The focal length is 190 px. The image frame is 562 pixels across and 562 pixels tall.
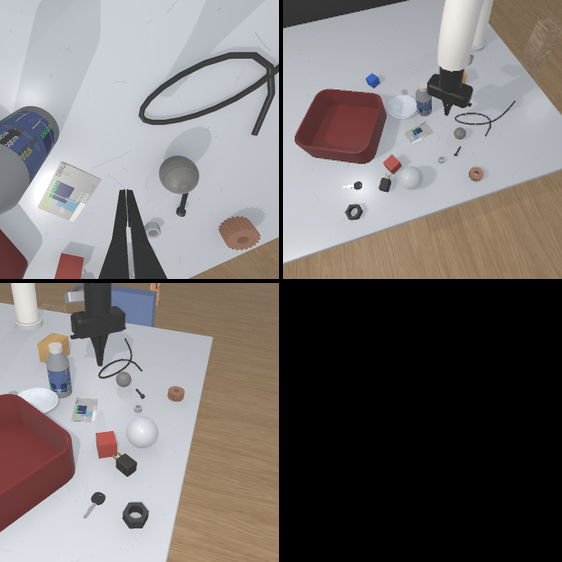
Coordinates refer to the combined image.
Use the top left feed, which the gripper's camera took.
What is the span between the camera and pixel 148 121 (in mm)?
193

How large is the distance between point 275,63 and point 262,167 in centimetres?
11.3

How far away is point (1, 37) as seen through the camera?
14.6cm

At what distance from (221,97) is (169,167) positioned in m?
0.084

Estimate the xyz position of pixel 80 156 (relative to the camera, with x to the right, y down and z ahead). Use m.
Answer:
(-0.068, 0.019, 0.207)

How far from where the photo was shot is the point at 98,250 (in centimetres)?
28.3

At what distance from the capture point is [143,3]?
0.501 ft

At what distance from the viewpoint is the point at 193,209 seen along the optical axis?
0.260m

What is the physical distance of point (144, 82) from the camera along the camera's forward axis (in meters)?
0.180

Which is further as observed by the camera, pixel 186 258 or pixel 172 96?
pixel 186 258

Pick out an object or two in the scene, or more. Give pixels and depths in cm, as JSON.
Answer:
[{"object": "card", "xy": [68, 192], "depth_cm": 22.7}, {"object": "gear", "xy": [238, 230], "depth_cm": 25.6}, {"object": "bolt", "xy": [180, 209], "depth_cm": 24.7}, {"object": "ball", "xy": [179, 174], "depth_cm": 18.8}, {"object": "nut", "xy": [152, 227], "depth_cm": 25.7}]

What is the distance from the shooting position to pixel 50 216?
0.799 ft

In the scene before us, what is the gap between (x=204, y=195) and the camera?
25.2cm

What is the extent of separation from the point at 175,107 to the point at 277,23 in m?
0.100

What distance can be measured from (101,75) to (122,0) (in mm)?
60

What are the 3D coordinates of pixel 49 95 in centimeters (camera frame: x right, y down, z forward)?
(-8.9, -4.3, 17.3)
